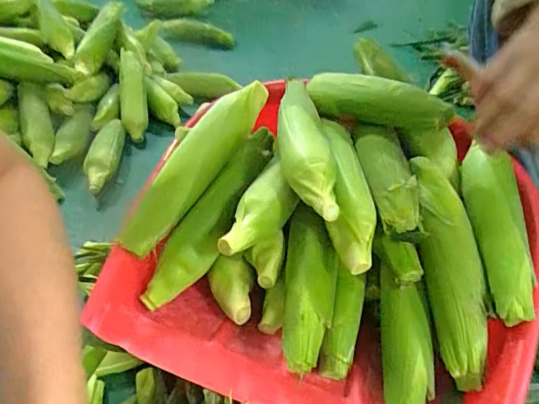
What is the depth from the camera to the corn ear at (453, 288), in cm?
47.6
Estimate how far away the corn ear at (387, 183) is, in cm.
49.1
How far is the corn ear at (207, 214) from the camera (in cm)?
52.0
